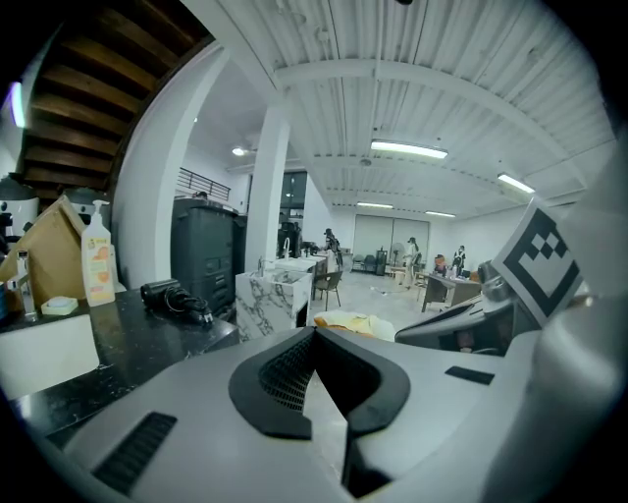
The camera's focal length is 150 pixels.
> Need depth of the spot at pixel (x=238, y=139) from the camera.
407.6cm.
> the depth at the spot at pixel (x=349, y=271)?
502.0cm.
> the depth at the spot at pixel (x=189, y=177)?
432.0cm.
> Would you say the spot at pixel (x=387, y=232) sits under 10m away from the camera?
Yes.
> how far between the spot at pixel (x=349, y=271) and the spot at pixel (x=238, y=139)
605.8cm.
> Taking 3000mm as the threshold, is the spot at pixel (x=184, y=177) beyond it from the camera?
Yes.
